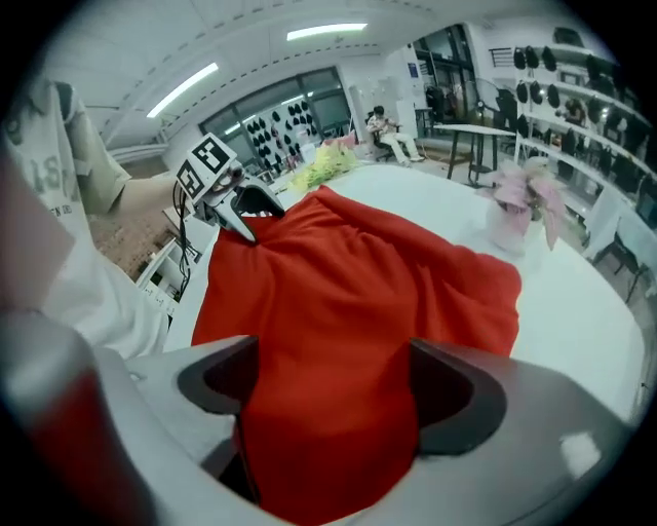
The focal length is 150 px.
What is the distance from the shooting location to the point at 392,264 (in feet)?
0.473

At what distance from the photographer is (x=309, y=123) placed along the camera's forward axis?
3.085m

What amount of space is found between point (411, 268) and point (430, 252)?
0.024m

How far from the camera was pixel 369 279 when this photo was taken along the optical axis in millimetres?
141

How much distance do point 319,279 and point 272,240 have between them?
0.128 meters

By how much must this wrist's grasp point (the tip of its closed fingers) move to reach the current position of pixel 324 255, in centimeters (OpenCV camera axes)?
(0.4, -6.3, 6.7)

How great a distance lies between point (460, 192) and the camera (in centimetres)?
19.8

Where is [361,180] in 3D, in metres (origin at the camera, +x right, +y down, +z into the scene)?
(0.084, -0.206, 0.351)

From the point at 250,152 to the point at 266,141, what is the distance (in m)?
0.479

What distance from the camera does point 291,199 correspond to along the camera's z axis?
1.391 ft

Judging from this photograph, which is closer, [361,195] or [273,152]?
[361,195]

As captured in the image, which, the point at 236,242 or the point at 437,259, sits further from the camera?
the point at 236,242

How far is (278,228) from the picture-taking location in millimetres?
257

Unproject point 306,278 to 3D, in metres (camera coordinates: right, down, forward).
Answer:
(-0.022, 0.016, 0.161)

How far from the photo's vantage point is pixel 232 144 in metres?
2.916

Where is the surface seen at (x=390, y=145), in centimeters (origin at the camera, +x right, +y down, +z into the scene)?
(126.3, -238.2, 254.8)

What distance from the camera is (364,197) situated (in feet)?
0.932

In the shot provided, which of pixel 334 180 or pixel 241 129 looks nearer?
pixel 334 180

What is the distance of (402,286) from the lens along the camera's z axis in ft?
0.418

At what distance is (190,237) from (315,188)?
141.24 inches

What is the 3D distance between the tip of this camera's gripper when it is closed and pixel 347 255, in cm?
9.4

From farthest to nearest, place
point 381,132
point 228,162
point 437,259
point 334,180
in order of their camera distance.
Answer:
1. point 381,132
2. point 334,180
3. point 228,162
4. point 437,259

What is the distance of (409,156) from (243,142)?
384.0 cm

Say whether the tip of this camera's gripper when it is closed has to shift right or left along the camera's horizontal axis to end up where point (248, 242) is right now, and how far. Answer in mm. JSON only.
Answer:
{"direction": "left", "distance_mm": 129}

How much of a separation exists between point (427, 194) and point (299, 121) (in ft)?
14.646

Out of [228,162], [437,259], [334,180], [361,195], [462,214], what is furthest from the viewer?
[334,180]
